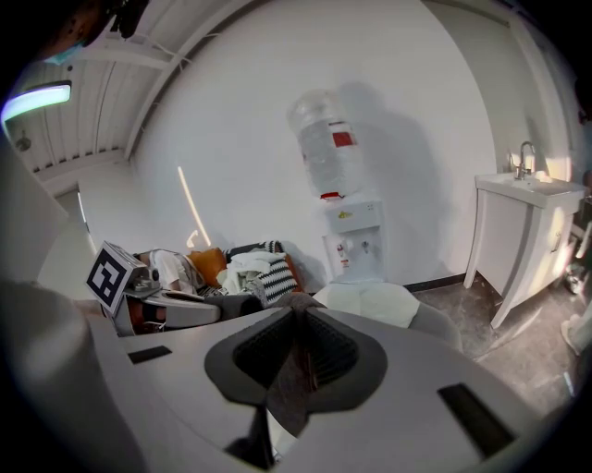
Operator: From the camera, how far is the spot at pixel x=370, y=172? Tell me briefly.
Robot: 0.662 metres from the camera.
Operator: From the camera, how far is the spot at pixel x=230, y=128? Tell me briefly.
Robot: 0.788 metres from the camera.
Operator: From the camera, how far is the spot at pixel x=340, y=270? Tell me briefly.
Robot: 0.633 metres from the camera.
